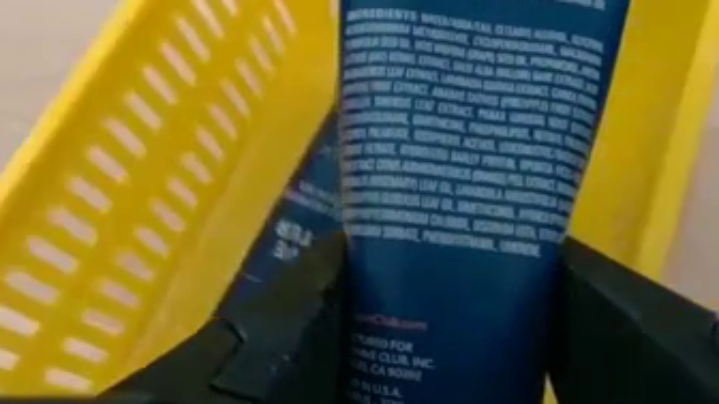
**What's the 3D distance the dark-blue tube at 465,159 to the spot at 553,377? [mm]**
33 millimetres

**Along the viewing direction, how far away is the dark-blue tube at 465,159? [mm]**
93 millimetres

**What's the camera depth reading for the spot at 441,214? [mm]**
94 millimetres

**Is the spot at 424,360 or is the spot at 78,289 the farther one from the camera?**
the spot at 78,289

